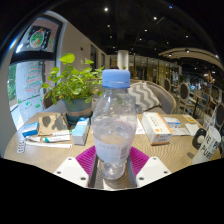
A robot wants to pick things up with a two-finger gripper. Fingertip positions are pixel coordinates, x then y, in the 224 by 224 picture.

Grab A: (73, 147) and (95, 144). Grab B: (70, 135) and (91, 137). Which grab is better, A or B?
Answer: B

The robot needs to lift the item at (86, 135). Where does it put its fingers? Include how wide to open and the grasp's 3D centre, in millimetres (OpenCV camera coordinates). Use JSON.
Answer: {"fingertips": [[70, 133], [93, 133]], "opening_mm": 86, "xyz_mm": [-110, 80, 292]}

